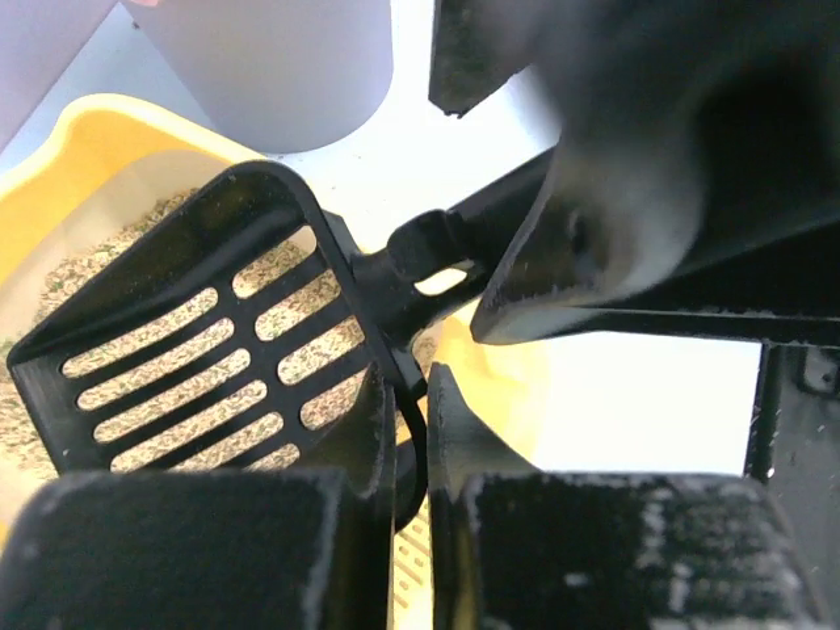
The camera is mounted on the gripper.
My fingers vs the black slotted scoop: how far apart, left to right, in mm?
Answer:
left 46 millimetres
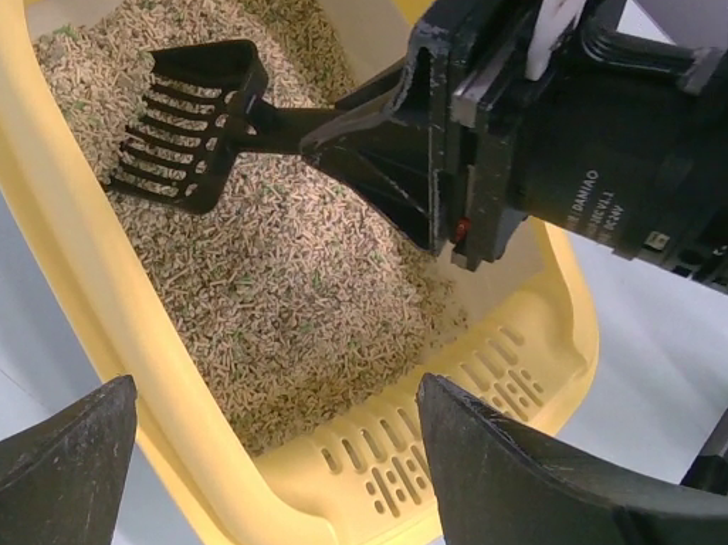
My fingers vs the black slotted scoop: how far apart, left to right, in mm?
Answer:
left 39 millimetres
